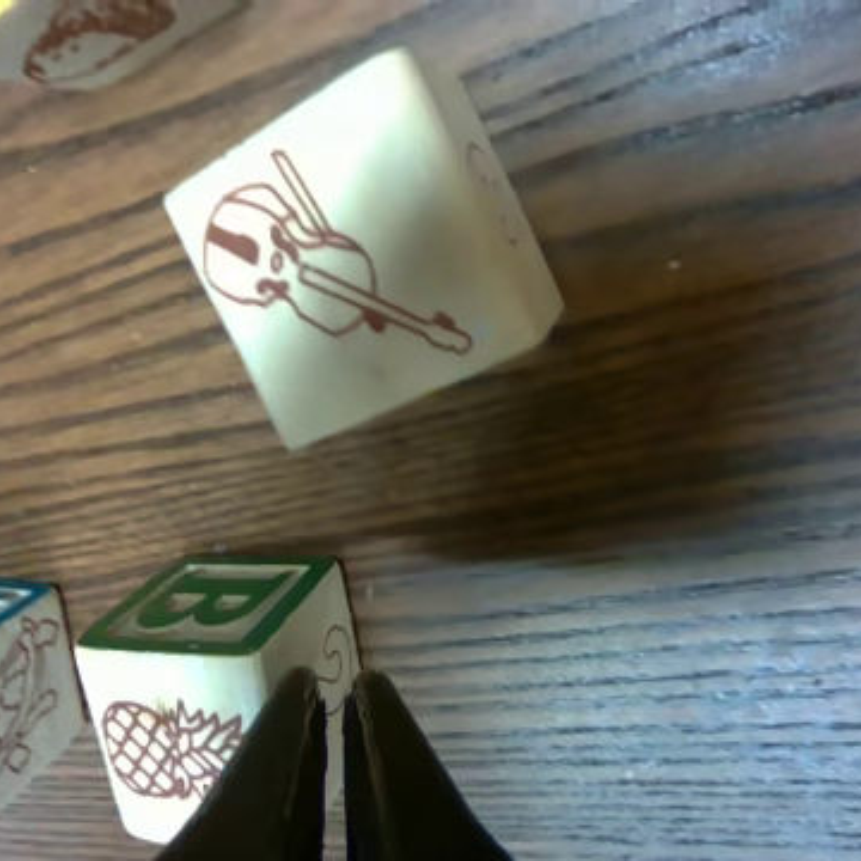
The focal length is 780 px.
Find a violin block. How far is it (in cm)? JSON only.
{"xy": [362, 252], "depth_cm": 7.5}
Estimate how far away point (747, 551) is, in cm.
9.8
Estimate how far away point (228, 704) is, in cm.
9.7
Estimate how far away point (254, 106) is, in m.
0.105
